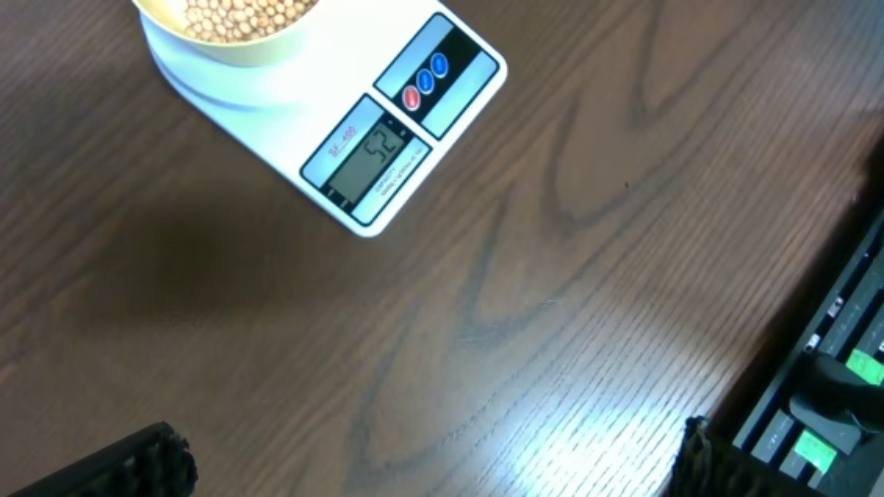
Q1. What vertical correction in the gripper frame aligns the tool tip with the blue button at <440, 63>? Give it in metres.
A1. It's 0.055 m up.

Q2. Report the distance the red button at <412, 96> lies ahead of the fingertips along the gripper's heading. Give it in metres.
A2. Estimated 0.275 m.

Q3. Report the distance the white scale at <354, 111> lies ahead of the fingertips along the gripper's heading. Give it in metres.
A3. Estimated 0.264 m.

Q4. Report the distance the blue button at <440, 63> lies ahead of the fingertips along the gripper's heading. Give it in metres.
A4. Estimated 0.288 m.

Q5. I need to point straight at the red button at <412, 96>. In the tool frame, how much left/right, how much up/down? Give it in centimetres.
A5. Go 1.5 cm to the left and 3.6 cm up.

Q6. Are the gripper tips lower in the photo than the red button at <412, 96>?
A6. Yes.

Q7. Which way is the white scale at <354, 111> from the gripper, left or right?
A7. Going by the photo, left.

